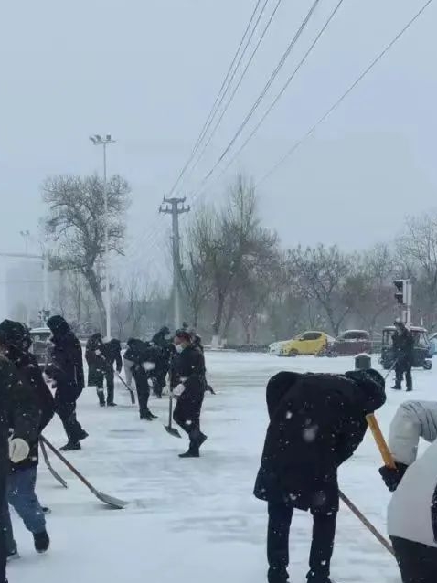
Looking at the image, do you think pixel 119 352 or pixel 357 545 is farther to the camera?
pixel 119 352

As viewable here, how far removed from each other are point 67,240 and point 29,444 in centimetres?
4986

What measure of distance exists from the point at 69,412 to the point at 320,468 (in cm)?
723

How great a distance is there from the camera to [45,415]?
6847 mm

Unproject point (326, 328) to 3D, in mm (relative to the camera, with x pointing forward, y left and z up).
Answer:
(61276, -7133, -2475)

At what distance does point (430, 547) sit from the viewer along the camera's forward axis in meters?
3.41

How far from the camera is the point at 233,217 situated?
53.8 m

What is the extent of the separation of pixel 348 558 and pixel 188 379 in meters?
5.40

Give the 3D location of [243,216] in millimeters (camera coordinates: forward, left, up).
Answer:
(53504, -1428, 4164)

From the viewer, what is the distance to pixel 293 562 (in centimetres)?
637

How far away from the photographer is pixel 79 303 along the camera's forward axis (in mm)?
66962

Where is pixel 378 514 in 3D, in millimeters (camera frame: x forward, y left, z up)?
(7952, -1409, -1955)

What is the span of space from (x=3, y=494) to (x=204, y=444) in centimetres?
744

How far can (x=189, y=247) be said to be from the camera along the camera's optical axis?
56382 millimetres

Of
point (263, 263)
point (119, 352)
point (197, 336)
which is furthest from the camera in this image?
point (263, 263)

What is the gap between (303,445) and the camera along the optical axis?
5.20m

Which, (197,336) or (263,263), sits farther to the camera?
(263,263)

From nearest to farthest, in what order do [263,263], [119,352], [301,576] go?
[301,576]
[119,352]
[263,263]

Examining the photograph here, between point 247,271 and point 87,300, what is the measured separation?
22099 millimetres

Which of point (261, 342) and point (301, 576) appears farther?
point (261, 342)

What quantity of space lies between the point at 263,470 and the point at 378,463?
5.58m

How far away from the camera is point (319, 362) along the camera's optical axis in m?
34.1

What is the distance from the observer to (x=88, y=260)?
53478 mm
